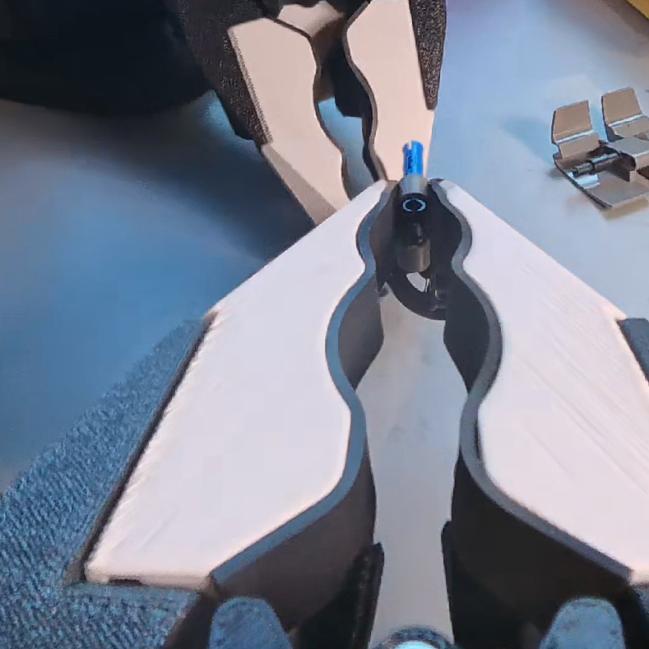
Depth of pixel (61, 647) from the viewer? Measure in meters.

0.065 meters.

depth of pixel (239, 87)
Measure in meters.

0.219 meters.

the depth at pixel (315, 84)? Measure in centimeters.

22.2 centimeters.

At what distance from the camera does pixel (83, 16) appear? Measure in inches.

12.8 inches.

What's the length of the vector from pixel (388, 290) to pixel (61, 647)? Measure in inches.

7.7 inches.

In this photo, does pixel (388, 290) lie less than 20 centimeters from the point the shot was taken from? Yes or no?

No.

